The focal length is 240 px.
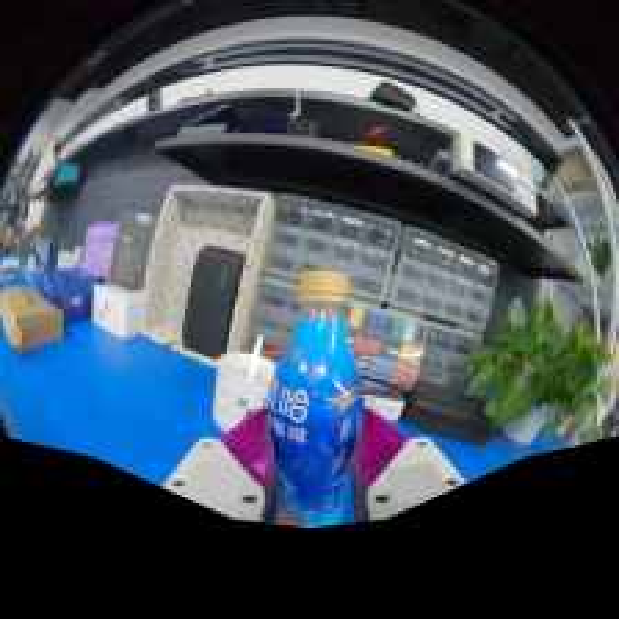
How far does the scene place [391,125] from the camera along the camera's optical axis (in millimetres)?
455

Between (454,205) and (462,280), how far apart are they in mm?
182

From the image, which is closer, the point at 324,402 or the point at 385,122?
the point at 324,402

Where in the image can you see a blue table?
[111,415]

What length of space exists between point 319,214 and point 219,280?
25.0 cm

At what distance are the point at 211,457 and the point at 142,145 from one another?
3.928 ft

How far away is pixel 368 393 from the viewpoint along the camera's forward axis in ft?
1.317

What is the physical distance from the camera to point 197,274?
0.438 m

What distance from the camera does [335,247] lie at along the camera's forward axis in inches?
19.71

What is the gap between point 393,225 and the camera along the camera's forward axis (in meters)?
0.480

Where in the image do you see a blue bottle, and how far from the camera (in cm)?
[316, 410], 9.7 cm

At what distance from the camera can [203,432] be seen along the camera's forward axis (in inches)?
10.23

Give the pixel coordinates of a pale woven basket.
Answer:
[175, 261]

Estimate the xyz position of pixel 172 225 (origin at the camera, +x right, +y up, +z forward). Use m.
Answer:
(-0.324, 0.195, 0.475)

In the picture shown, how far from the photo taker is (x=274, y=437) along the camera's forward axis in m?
0.106

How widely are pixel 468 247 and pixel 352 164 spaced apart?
19.12 inches

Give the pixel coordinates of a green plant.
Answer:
(548, 360)

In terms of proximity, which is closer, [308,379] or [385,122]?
[308,379]

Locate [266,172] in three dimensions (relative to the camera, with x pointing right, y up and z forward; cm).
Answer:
(-11.2, 34.2, 53.4)

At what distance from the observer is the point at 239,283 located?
437 mm

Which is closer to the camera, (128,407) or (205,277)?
(128,407)
